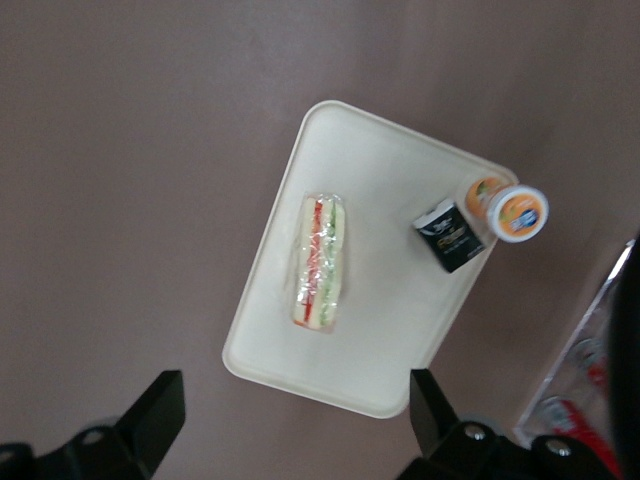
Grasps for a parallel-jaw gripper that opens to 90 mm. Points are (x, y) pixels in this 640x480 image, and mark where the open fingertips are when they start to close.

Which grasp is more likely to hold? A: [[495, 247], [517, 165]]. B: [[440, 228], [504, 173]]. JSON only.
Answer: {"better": "A", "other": "slips"}

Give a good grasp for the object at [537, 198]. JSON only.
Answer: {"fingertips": [[486, 239], [527, 175]]}

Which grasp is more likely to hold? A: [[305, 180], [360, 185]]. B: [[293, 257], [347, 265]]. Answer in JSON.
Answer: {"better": "B", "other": "misses"}

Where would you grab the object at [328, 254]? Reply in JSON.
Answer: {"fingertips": [[289, 259], [350, 263]]}

